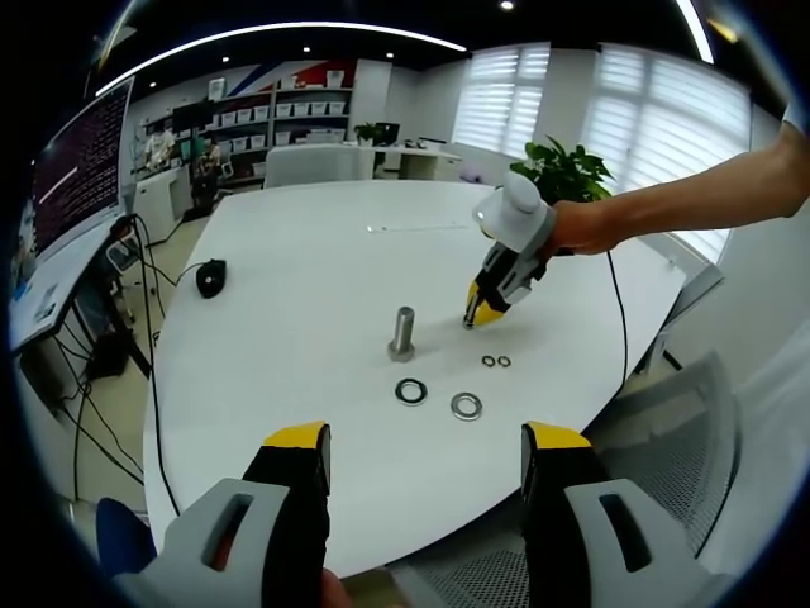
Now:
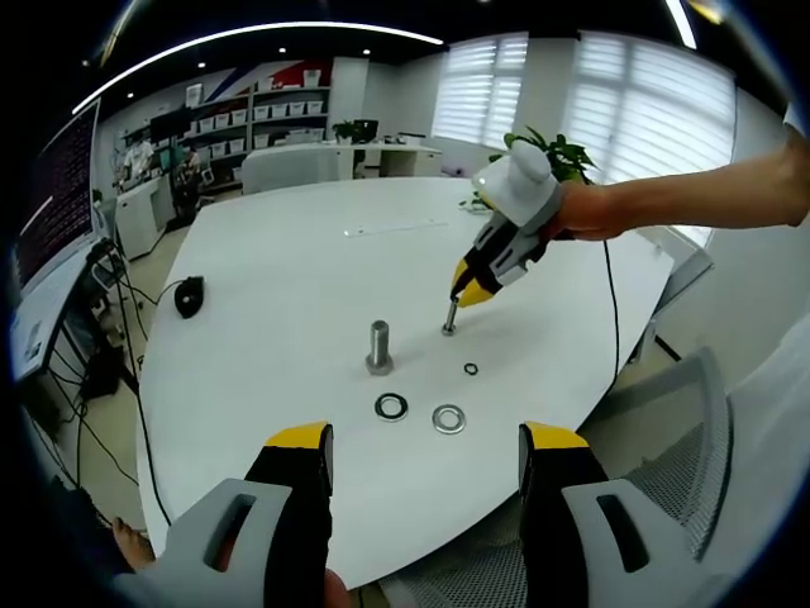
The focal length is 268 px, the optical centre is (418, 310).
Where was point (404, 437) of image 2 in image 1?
[422, 423]
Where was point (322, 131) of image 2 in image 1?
[343, 131]
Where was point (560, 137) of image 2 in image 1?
[579, 148]
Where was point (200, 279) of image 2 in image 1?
[223, 262]
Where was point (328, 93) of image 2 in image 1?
[350, 94]
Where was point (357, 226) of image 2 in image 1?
[380, 223]
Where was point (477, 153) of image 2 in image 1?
[497, 162]
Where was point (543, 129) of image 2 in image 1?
[563, 139]
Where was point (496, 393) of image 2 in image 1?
[512, 385]
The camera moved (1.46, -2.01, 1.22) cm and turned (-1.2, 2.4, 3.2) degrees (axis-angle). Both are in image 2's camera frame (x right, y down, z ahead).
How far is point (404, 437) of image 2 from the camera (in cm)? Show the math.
In image 1: (422, 423)
Lens distortion: too large to triangulate
Depth by eye ≈ 25.1 cm
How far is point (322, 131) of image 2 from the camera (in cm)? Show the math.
In image 1: (343, 131)
Lens distortion: too large to triangulate
Depth by eye ≈ 356.7 cm
